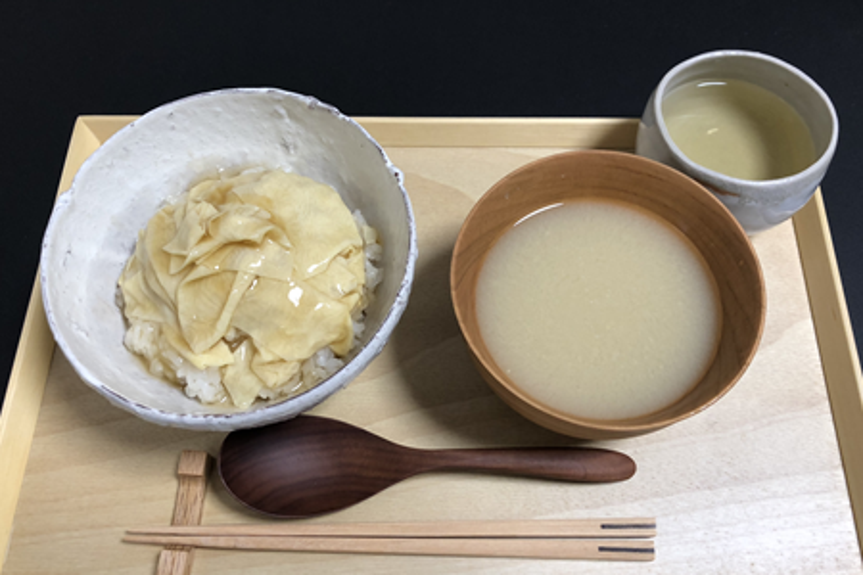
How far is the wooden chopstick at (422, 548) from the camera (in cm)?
41.7
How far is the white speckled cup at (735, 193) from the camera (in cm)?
45.3
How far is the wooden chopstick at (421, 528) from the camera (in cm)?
41.9
